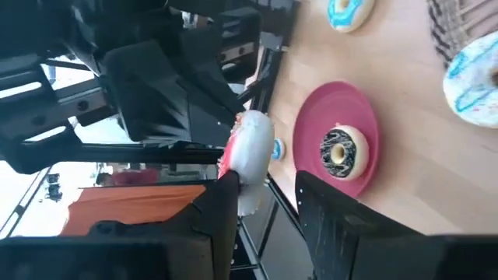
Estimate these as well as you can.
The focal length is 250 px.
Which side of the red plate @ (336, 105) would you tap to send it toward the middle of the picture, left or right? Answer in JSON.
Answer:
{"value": "right"}
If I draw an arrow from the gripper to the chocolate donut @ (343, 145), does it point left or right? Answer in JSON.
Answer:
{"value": "right"}
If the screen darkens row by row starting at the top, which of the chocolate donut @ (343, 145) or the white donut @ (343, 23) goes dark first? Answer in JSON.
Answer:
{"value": "the white donut"}
